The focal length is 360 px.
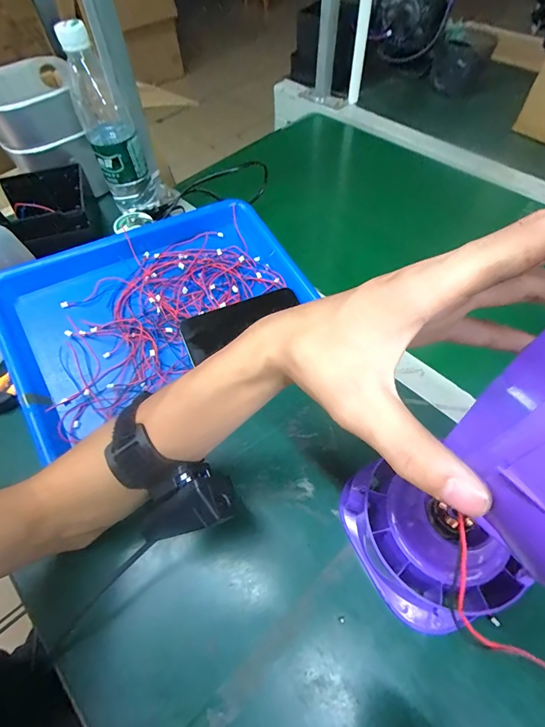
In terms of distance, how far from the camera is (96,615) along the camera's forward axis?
302 millimetres

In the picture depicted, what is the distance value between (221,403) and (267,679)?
0.222m

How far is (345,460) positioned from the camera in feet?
1.185

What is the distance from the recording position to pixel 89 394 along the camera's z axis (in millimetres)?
387

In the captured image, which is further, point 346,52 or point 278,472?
point 346,52

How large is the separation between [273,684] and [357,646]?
0.228 ft

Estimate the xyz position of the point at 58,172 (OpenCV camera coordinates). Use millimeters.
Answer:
(-312, -278, 530)

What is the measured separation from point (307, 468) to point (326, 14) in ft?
2.625

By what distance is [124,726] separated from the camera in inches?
10.43

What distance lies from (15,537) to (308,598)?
22.4cm

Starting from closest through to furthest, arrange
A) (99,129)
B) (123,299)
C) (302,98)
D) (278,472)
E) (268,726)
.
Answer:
(268,726) → (278,472) → (123,299) → (99,129) → (302,98)

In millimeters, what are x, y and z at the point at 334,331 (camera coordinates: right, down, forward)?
(29, -15, 167)

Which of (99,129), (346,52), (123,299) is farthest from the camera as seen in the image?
(346,52)

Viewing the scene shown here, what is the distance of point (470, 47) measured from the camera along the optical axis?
0.734 metres

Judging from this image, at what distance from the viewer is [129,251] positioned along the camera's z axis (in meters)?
0.459

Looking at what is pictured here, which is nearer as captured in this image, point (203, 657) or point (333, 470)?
point (203, 657)

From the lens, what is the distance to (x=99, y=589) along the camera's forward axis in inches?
12.20

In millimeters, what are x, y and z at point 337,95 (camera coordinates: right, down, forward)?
(135, -555, 753)

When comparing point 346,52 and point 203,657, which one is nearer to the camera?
point 203,657

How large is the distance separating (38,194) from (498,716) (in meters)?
0.749

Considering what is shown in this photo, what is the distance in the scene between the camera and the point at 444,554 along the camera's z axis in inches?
10.89

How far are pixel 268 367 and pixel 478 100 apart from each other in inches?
35.10

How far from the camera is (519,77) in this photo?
70.9 centimetres
